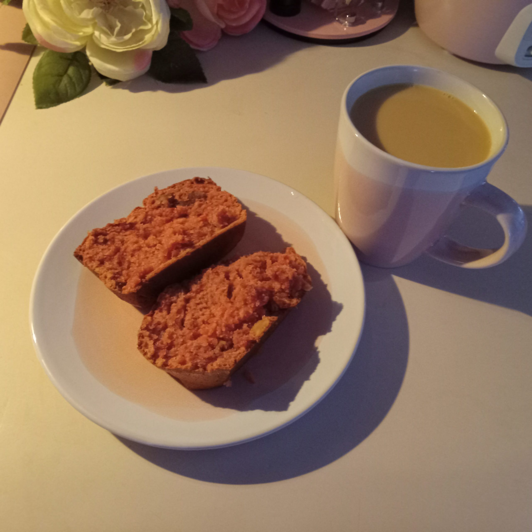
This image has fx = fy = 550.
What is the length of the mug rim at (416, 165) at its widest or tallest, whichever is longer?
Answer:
86 mm
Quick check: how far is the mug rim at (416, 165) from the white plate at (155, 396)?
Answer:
179 mm
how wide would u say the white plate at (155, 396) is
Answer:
182 mm
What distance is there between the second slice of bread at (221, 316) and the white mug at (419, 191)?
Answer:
124 mm
